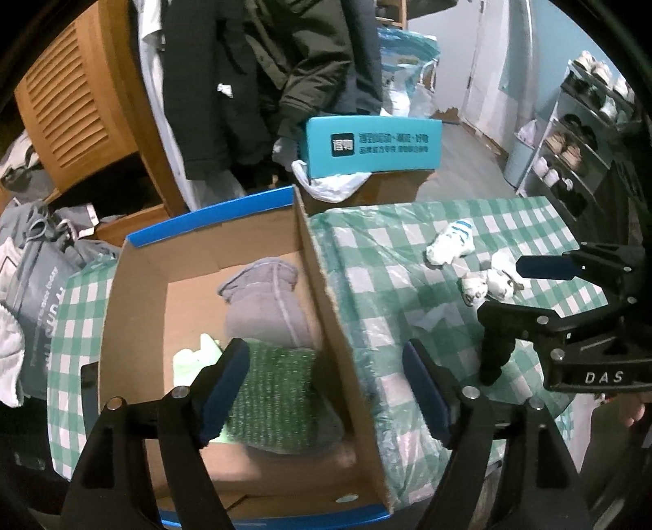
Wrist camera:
Pixel <483, 318> sits 12.7 centimetres from the camera.
From the camera's viewpoint, the closer of pixel <327, 252> and pixel <346, 183> is pixel <327, 252>.
The camera is separated from pixel <221, 445> by 21.0 centimetres.
Of pixel <169, 178> and pixel <243, 162>, the one nearer the lens is pixel <243, 162>.
The 3D distance between pixel <243, 162> and pixel <346, 183> comes to 24.9 centimetres.
